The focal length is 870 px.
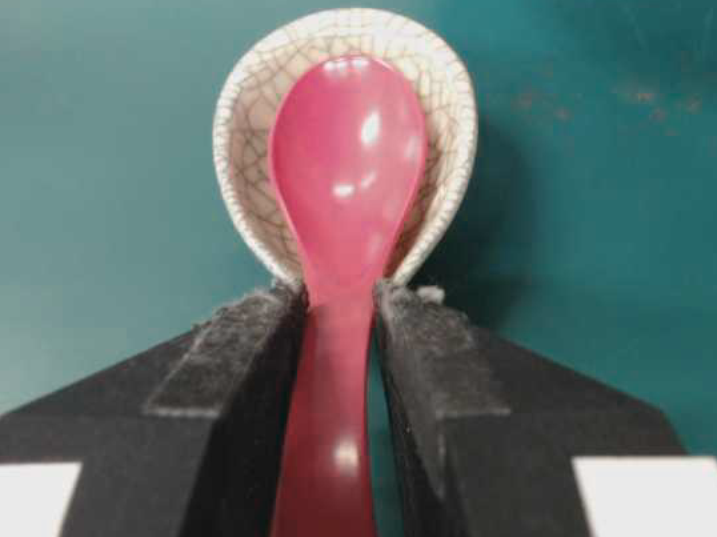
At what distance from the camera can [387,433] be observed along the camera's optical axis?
19.2 cm

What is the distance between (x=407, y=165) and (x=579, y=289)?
0.05 meters

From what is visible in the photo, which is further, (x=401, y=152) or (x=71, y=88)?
(x=71, y=88)

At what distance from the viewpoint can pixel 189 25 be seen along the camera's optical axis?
27.4cm

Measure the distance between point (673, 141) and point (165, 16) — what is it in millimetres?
160

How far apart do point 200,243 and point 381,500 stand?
0.08m

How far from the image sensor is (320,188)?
0.21 meters

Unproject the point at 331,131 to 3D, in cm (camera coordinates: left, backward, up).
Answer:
(0.7, -21.7, 3.4)

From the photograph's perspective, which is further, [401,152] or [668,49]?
[668,49]

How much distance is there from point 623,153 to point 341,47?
0.08 meters

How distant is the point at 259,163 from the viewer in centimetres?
21.7

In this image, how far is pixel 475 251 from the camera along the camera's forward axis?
0.22m

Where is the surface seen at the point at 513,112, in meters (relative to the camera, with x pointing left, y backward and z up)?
(-0.043, -0.243, 0.044)

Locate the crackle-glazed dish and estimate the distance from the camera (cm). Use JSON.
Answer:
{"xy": [440, 92], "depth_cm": 21.5}

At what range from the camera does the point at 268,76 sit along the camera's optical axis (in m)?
0.22

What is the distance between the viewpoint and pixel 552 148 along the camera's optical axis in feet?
0.77

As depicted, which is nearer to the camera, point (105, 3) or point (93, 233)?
point (93, 233)

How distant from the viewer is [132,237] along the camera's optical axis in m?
0.23

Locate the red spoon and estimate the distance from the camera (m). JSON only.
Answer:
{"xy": [341, 211], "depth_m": 0.203}
